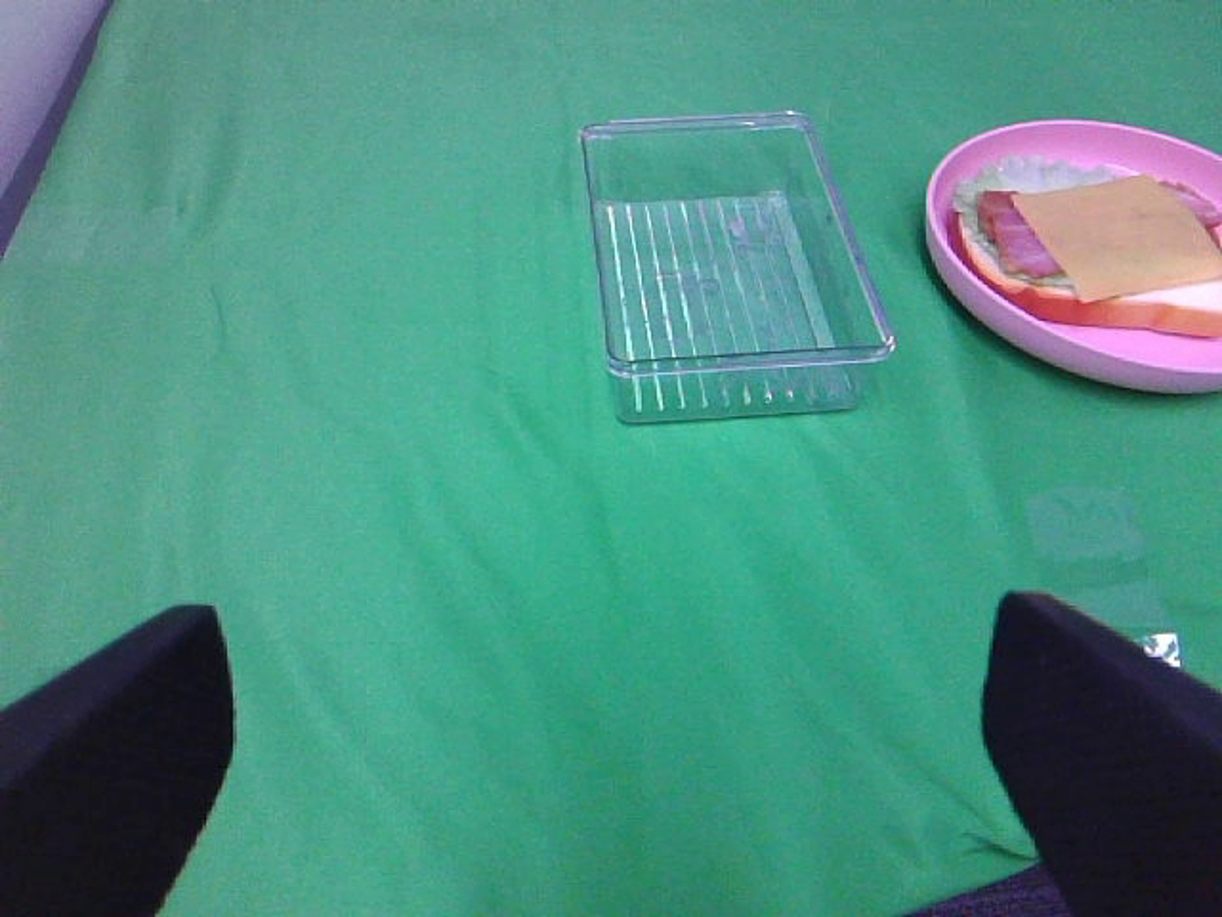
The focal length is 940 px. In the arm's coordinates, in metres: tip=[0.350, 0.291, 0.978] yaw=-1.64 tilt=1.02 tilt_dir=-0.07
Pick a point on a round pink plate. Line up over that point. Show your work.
Round pink plate: pixel (1032, 339)
Spot straight below the gripper: below the picture
Error right in the picture ≈ 0.218 m
Error up in the picture ≈ 0.273 m
Picture right, in the arm's axes = (cos(yaw), sin(yaw)) = (cos(-1.64), sin(-1.64)) = (-0.069, -0.998)
Picture up, in the arm's axes = (-sin(yaw), cos(yaw)) = (0.998, -0.069)
Move = error right × picture right + error up × picture up = 0.218 × (-0.069, -0.998) + 0.273 × (0.998, -0.069) = (0.257, -0.236) m
New position = tip + move = (0.350, 0.291) + (0.257, -0.236) = (0.607, 0.055) m
Distance to move = √(0.257² + (-0.236)²) = 0.349 m
Lined up before moving (within 0.02 m)? 0.349 ≥ 0.02, so no
